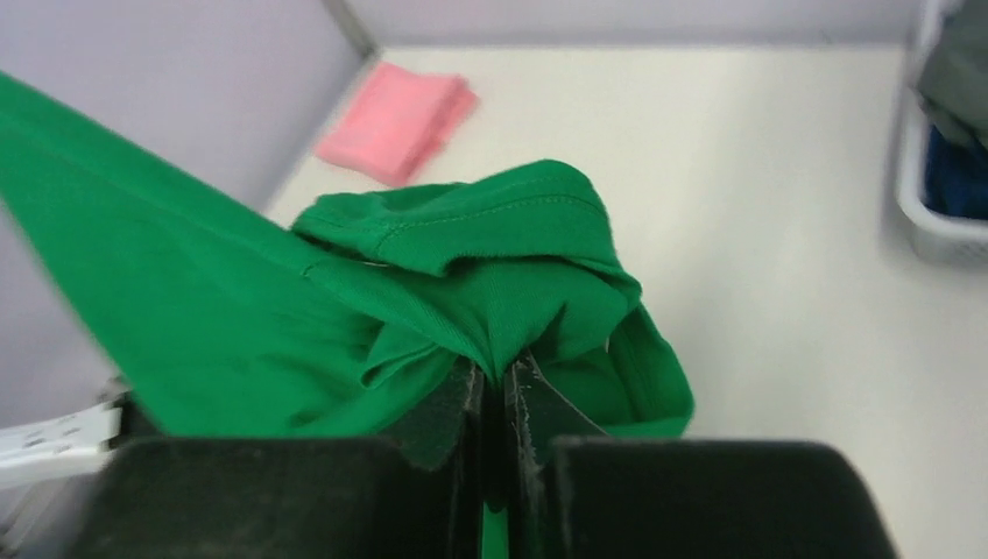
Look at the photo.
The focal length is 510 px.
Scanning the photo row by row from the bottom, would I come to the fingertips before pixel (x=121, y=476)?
no
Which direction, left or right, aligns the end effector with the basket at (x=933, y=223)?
right
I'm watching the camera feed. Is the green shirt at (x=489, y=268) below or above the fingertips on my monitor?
above
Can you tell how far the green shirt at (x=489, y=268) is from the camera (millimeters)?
141 mm
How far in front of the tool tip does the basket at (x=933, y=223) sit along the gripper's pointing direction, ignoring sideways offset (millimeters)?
210 mm
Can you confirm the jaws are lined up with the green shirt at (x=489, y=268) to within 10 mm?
no
